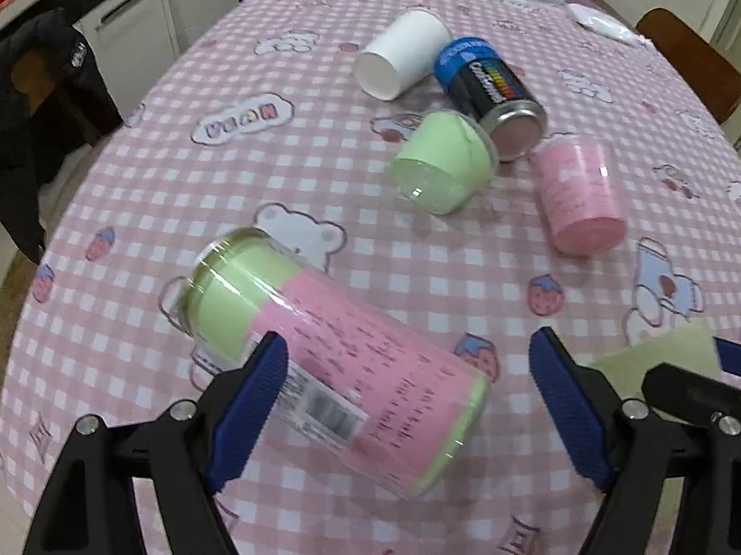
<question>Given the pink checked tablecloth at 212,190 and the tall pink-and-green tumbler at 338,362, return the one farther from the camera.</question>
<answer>pink checked tablecloth</answer>
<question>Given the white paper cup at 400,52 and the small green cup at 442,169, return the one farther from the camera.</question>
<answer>white paper cup</answer>
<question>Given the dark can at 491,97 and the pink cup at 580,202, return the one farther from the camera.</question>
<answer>dark can</answer>
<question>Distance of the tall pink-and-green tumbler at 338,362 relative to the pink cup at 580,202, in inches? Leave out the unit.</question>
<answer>7.0</answer>
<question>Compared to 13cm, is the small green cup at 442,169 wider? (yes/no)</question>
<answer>No.</answer>
